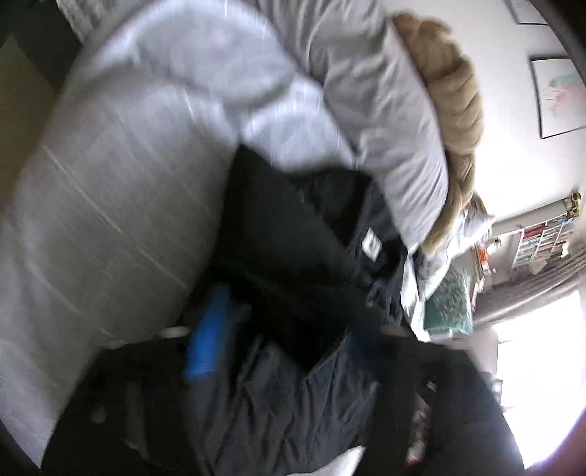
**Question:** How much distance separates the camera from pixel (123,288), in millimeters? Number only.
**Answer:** 98

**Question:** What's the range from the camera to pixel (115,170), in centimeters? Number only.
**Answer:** 10.4

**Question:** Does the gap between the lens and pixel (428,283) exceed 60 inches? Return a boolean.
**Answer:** False

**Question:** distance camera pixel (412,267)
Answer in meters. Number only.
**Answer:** 0.631

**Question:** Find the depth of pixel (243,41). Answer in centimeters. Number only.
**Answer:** 19.2

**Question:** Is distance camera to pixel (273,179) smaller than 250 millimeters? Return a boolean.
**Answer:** True

